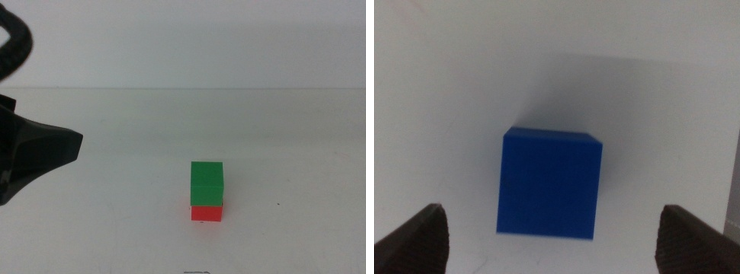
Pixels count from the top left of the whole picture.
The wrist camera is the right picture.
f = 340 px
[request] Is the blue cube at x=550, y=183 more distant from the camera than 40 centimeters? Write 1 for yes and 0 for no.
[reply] 0
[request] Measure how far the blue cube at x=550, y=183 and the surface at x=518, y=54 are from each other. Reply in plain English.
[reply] The blue cube at x=550, y=183 and the surface at x=518, y=54 sit about 8.7 centimeters from each other.
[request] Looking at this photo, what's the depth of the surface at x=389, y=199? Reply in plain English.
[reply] The distance from the camera to the surface at x=389, y=199 is 21.1 centimeters.
